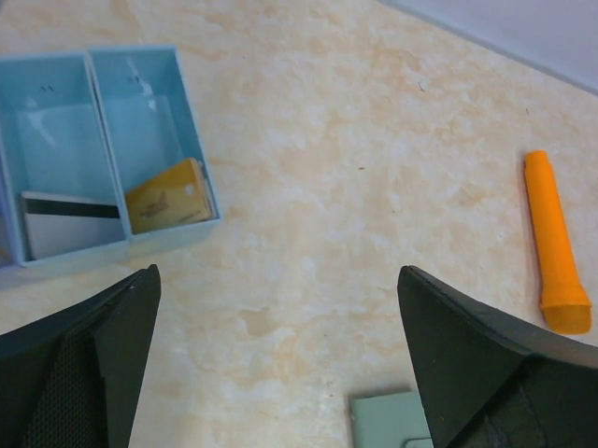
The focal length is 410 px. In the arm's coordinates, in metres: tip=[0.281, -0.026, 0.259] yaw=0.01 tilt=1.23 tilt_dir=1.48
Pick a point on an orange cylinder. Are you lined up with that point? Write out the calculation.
Orange cylinder: at (564, 305)
Going straight down, the gripper lands at: (203, 331)
Error right in the picture ≈ 0.395 m
Error up in the picture ≈ 0.035 m
Picture right, in the arm's axes = (cos(yaw), sin(yaw)) = (cos(0.01), sin(0.01)) = (1.000, 0.010)
Picture up, in the arm's axes = (-sin(yaw), cos(yaw)) = (-0.010, 1.000)
Move = error right · picture right + error up · picture up = 0.395 · (1.000, 0.010) + 0.035 · (-0.010, 1.000) = (0.395, 0.039) m
New position = tip + move = (0.281, -0.026) + (0.395, 0.039) = (0.676, 0.013) m
Distance to move = √(0.395² + 0.039²) = 0.397 m
Lined up (within 0.02 m)? 0.397 ≥ 0.02, so no
